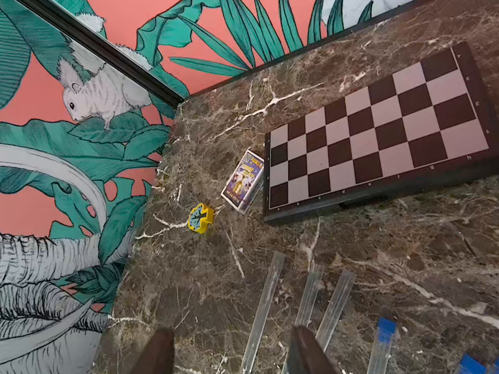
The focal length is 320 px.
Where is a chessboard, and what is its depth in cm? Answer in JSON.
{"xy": [409, 136], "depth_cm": 35.6}
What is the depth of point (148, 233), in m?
0.712
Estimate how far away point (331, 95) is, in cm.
49.9
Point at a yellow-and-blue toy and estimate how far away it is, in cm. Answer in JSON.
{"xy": [202, 213], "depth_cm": 58.5}
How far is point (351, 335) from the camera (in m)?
0.343
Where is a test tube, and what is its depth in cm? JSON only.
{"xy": [275, 269], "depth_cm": 43.5}
